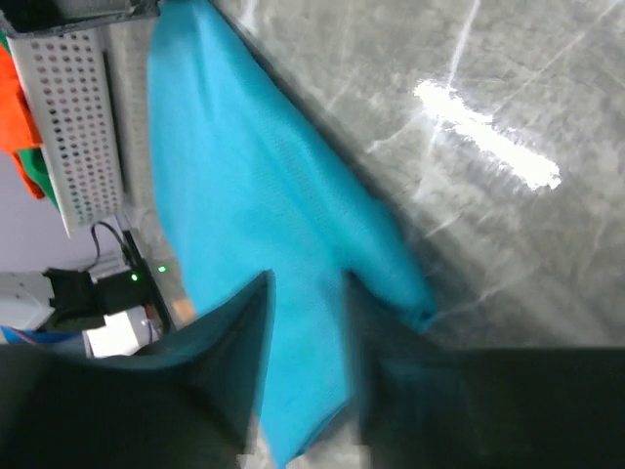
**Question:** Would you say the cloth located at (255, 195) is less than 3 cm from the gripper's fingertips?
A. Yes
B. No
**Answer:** B

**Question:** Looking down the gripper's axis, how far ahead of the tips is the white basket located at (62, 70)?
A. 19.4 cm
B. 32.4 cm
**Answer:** B

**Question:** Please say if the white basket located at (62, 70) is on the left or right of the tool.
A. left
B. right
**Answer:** A

